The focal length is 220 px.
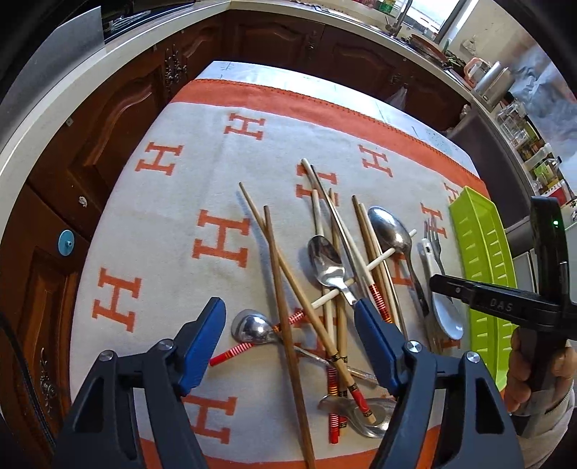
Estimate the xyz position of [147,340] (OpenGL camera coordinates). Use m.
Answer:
(-0.108, -0.074, -0.134)

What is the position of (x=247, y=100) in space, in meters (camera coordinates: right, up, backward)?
(-0.054, 0.200, -0.258)

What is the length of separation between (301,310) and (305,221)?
0.082 metres

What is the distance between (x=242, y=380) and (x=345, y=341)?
8.8 centimetres

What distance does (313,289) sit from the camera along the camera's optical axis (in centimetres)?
18.2

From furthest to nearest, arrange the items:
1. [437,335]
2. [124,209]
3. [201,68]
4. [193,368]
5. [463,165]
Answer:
[201,68], [463,165], [437,335], [124,209], [193,368]

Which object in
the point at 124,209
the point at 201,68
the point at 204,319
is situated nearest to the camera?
the point at 204,319

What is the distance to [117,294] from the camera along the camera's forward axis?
0.140m

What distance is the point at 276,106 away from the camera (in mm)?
264

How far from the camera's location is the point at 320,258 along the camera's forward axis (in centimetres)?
17.6

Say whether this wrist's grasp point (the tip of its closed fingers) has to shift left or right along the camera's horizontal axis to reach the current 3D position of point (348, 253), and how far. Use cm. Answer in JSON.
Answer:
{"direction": "right", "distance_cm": 5.3}

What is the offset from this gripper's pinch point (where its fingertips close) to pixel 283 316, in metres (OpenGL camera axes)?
(-0.002, -0.017, -0.025)

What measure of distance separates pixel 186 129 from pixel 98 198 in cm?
20.4

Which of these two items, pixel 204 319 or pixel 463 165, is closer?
pixel 204 319

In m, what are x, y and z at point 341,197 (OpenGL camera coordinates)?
(0.057, 0.049, -0.225)

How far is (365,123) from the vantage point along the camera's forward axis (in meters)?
0.299

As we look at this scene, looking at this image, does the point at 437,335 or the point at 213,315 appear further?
the point at 437,335

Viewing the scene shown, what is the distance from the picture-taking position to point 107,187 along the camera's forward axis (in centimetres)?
27.7

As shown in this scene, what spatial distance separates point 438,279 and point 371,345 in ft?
0.498

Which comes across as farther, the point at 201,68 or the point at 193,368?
the point at 201,68

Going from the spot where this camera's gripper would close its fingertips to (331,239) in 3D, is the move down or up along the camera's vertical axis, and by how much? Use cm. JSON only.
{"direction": "up", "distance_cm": 4.0}

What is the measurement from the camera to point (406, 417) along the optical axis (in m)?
0.041

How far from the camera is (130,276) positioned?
0.487 feet

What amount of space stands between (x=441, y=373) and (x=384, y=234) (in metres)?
0.168

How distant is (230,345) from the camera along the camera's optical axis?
15.0cm

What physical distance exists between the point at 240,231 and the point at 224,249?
2.1 cm

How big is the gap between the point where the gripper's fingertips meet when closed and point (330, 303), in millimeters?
59
